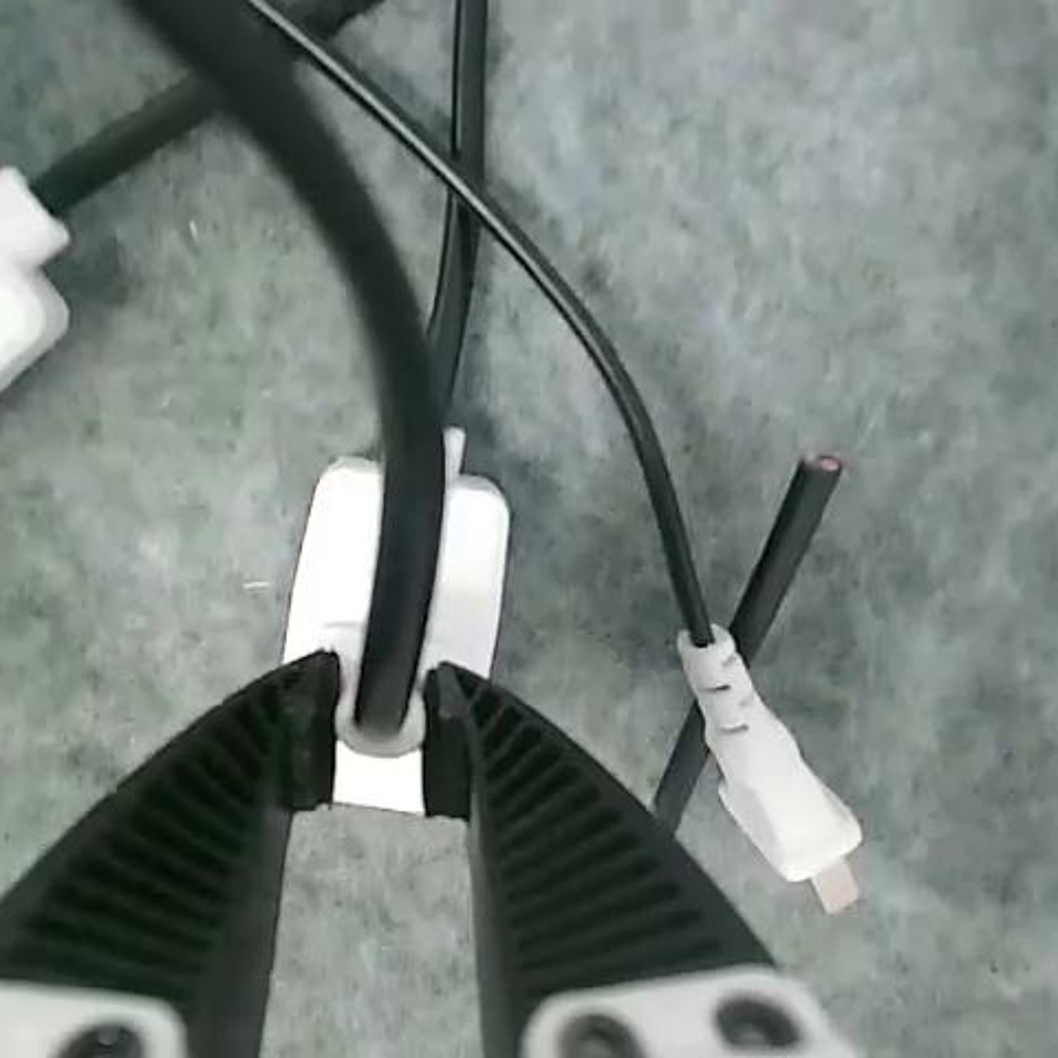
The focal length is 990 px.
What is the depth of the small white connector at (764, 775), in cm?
13.5
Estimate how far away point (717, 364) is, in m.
0.139
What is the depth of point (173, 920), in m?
0.085
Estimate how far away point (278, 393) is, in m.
0.139
